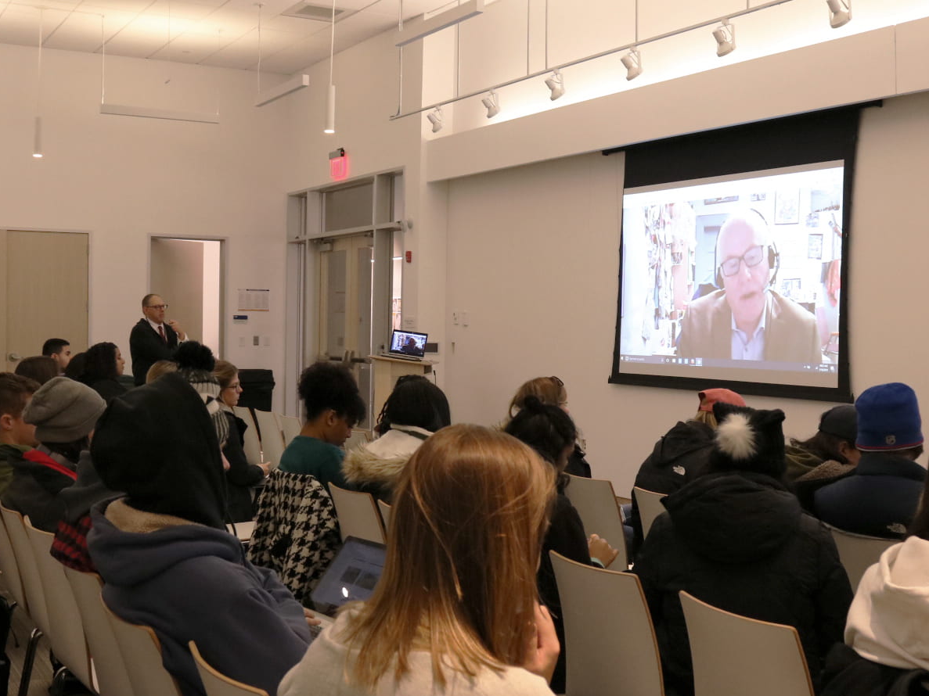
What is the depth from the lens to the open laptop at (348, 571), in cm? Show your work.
Edges: (374, 542), (328, 615)
Real span across the view ≈ 20.7 cm
Span in the image = √((374 - 328)² + (615 - 542)²) = 86 px
Focal length ≈ 1130 px
Depth = focal length · real span / span in the image = 1130 · 20.7 / 86 = 272.0 cm
